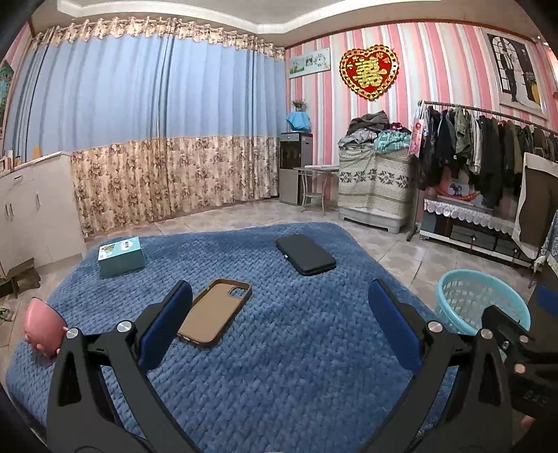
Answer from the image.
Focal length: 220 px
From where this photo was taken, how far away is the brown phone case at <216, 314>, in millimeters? About 294 mm.
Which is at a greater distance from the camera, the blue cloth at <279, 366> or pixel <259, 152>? Pixel <259, 152>.
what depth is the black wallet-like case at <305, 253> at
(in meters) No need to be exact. About 0.46 m.
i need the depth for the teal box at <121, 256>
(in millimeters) About 365 mm.
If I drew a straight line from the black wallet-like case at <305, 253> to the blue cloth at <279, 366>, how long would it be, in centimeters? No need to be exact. About 27 cm.
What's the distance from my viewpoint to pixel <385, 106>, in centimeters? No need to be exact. About 209 cm.
